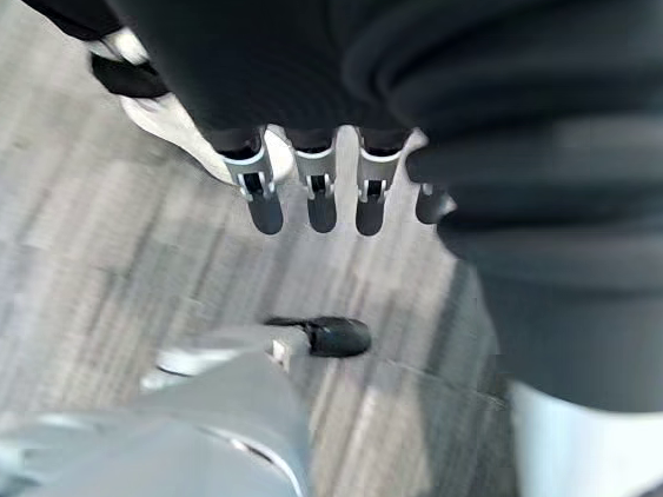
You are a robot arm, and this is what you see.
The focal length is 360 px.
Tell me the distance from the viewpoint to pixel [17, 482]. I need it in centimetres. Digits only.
14
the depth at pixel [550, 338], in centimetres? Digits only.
7
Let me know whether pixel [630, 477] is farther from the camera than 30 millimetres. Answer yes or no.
Yes.
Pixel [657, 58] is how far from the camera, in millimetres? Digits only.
43
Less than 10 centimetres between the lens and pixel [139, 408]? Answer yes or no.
No.
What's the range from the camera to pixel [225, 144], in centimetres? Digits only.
12
